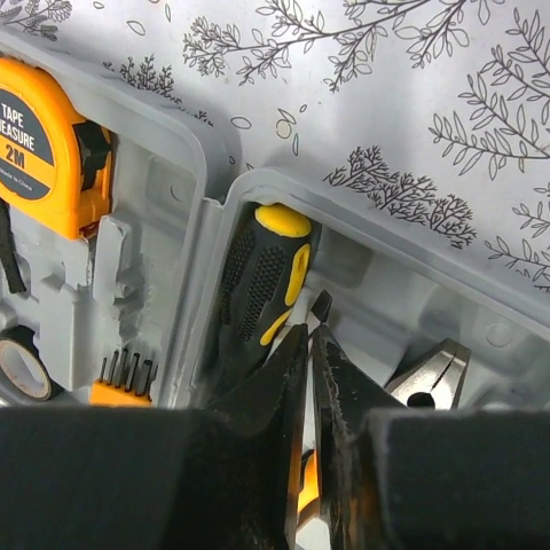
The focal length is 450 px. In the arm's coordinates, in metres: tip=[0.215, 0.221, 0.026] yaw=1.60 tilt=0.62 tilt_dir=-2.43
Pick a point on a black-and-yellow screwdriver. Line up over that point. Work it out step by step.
Black-and-yellow screwdriver: pixel (259, 280)
Going straight down, the gripper lands at: (335, 308)
Offset right in the picture ≈ -0.014 m
Offset up in the picture ≈ 0.020 m
Picture right, in the arm's axes = (cos(yaw), sin(yaw)) = (cos(1.60), sin(1.60)) = (-0.029, 1.000)
Picture up, in the arm's axes = (-sin(yaw), cos(yaw)) = (-1.000, -0.029)
Move = offset right × picture right + offset up × picture up = -0.014 × (-0.029, 1.000) + 0.020 × (-1.000, -0.029) = (-0.020, -0.015) m
New position = tip + move = (0.215, 0.221) + (-0.020, -0.015) = (0.195, 0.206) m
Length of the move = √((-0.020)² + (-0.015)²) = 0.025 m
Lined up before moving (within 0.02 m)? 0.025 ≥ 0.02, so no
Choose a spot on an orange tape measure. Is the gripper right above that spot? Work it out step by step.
Orange tape measure: pixel (30, 135)
Going straight down, the gripper lands at: (335, 308)
Offset right in the picture ≈ -0.105 m
Offset up in the picture ≈ 0.061 m
Picture right, in the arm's axes = (cos(yaw), sin(yaw)) = (cos(1.60), sin(1.60)) = (-0.029, 1.000)
Picture up, in the arm's axes = (-sin(yaw), cos(yaw)) = (-1.000, -0.029)
Move = offset right × picture right + offset up × picture up = -0.105 × (-0.029, 1.000) + 0.061 × (-1.000, -0.029) = (-0.058, -0.107) m
New position = tip + move = (0.215, 0.221) + (-0.058, -0.107) = (0.157, 0.114) m
Length of the move = √((-0.058)² + (-0.107)²) = 0.122 m
Lined up (within 0.02 m)? 0.122 ≥ 0.02, so no
